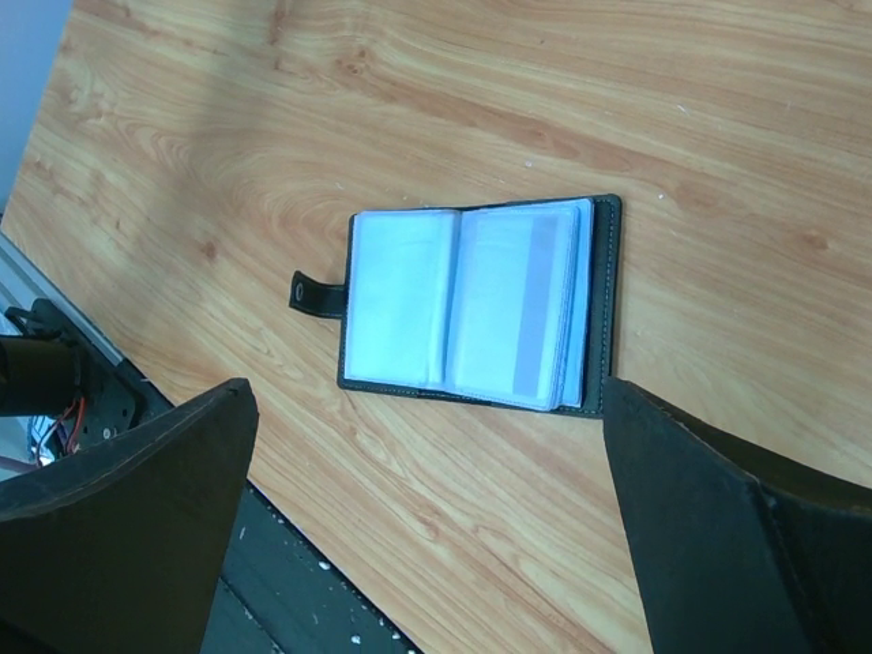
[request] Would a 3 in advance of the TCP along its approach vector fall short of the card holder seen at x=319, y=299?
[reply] yes
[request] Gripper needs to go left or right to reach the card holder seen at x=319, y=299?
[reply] left
